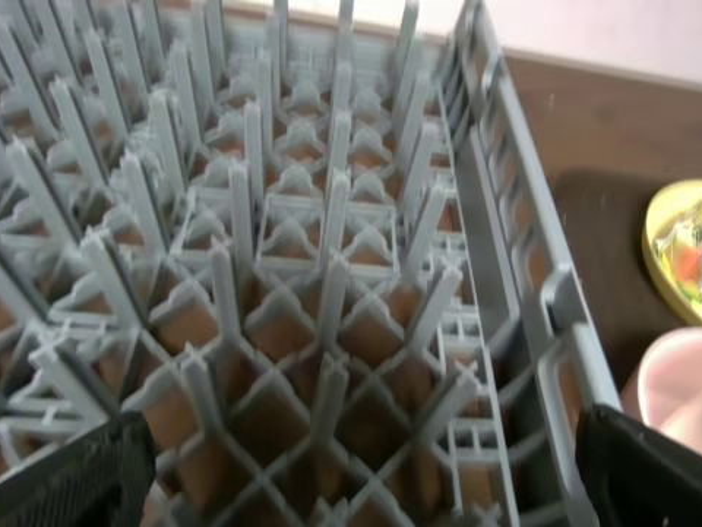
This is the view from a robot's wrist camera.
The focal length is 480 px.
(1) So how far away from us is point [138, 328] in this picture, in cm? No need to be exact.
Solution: The camera is 27 cm from point [138, 328].
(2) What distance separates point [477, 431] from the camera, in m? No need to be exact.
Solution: It's about 0.26 m away.
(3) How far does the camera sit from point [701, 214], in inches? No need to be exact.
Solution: The depth is 15 in.
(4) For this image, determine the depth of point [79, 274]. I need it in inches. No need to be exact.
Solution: It's 12 in away.
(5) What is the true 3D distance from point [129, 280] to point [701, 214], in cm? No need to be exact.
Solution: Approximately 43 cm.
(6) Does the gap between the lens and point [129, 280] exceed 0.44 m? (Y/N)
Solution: N.
